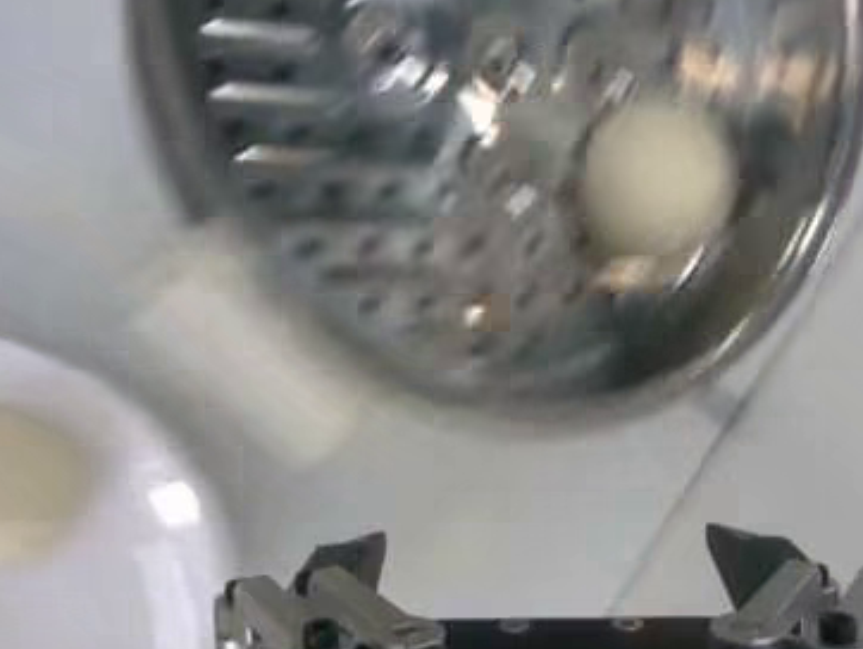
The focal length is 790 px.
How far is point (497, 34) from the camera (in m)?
0.339
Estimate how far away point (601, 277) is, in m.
0.372
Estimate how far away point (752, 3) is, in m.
0.378
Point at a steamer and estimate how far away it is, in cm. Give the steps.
Location: (344, 175)
Endpoints: (163, 167), (854, 167)
Span in the image = 854 − 163 = 691 px
Physical span ≈ 28.1 cm
Distance from the camera = focal length × physical span ÷ span in the image = 790 × 28.1 ÷ 691 = 32.1 cm
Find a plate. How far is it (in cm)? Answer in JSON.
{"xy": [106, 602], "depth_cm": 42.9}
